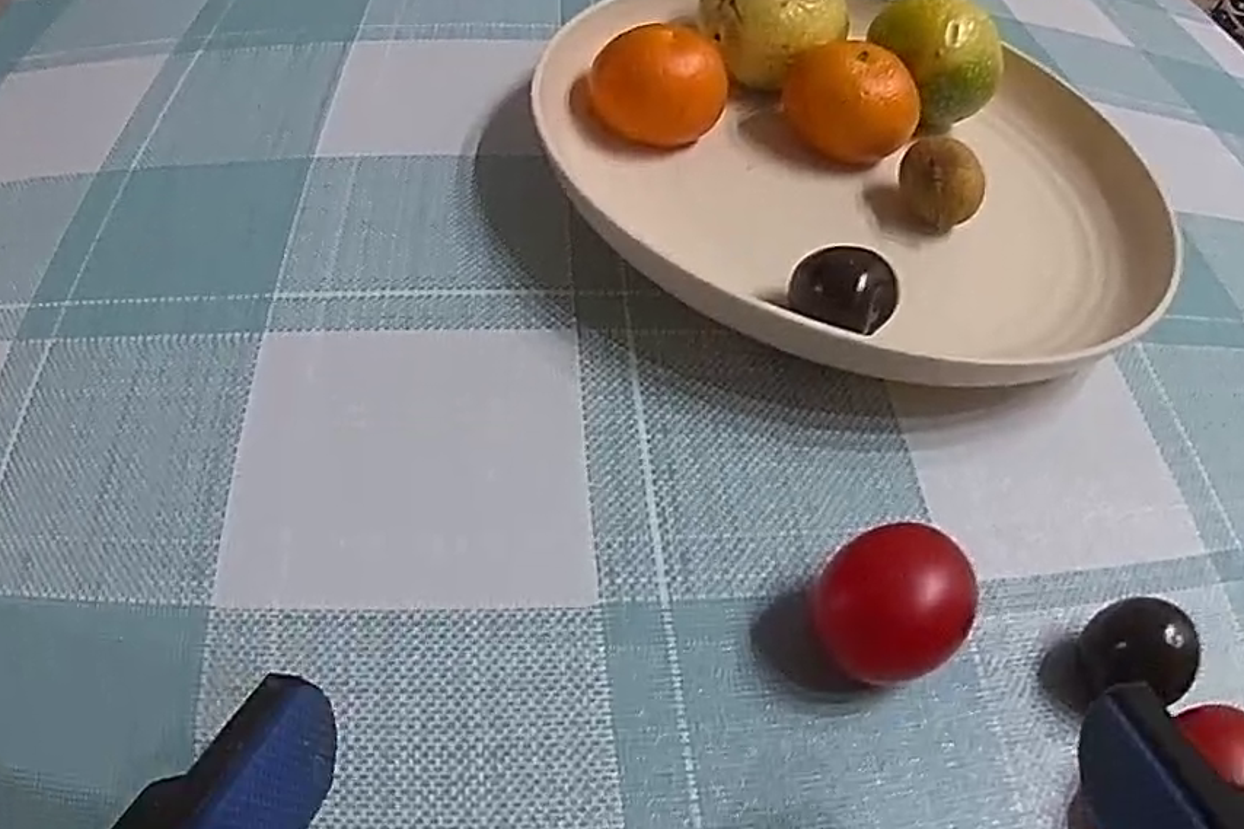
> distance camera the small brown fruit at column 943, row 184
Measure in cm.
24.2 centimetres
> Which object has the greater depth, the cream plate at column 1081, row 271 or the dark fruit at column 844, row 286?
The cream plate
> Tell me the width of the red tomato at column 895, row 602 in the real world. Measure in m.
0.032 metres
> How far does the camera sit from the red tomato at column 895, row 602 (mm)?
152 millimetres
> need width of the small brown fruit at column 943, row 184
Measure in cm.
2.7 centimetres
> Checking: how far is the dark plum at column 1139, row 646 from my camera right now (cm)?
15.9 centimetres
